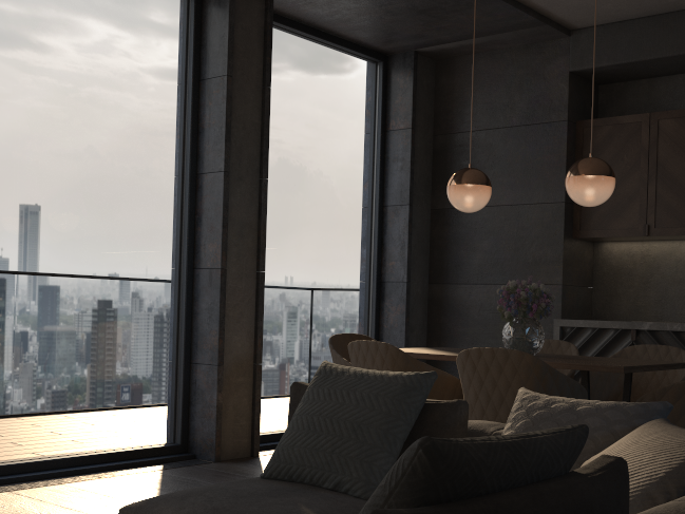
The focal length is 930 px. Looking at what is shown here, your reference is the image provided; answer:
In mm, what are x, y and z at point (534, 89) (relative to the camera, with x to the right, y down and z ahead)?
(1434, -1248, 6992)

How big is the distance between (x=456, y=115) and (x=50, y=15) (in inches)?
131

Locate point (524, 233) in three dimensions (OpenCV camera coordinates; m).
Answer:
(1.36, -0.17, 6.96)

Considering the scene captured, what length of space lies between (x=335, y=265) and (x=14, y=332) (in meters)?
2.64

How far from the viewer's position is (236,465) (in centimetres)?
564

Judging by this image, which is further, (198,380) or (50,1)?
(198,380)

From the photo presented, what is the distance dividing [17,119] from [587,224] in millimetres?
3938

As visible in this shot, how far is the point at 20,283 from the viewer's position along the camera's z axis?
16.8ft

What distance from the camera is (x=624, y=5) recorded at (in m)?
6.26

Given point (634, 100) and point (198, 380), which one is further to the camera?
point (634, 100)

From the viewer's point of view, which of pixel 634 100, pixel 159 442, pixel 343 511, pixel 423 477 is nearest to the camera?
pixel 423 477

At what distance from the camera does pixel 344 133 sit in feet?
23.5

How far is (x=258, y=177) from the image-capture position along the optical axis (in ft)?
20.0

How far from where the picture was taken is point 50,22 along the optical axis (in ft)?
17.3

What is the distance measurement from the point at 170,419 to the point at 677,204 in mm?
3684

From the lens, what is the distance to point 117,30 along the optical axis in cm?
562

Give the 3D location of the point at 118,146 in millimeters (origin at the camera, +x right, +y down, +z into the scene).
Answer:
(-1322, -651, 5607)

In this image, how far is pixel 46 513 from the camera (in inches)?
167

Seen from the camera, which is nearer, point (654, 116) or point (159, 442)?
point (159, 442)

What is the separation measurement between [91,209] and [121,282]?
47 cm

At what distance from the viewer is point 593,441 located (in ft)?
8.67

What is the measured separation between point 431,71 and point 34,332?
3.90 meters

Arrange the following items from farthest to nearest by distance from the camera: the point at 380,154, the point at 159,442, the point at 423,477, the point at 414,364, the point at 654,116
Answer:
the point at 380,154, the point at 654,116, the point at 159,442, the point at 414,364, the point at 423,477
